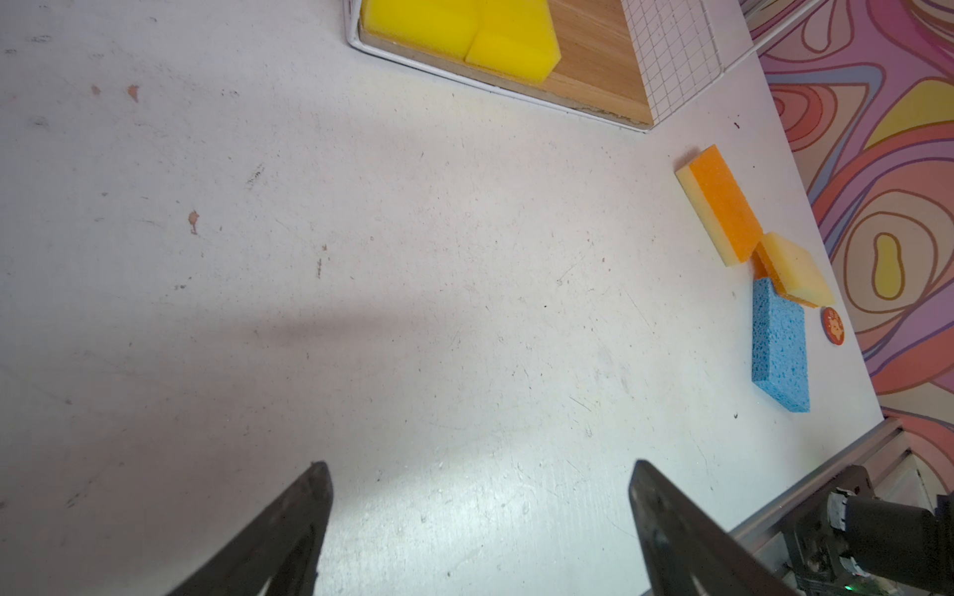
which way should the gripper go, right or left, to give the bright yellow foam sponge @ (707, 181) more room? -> Left.
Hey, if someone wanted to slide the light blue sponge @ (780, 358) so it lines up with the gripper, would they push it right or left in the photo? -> Left.
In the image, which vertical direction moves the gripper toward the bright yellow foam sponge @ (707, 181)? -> Up.
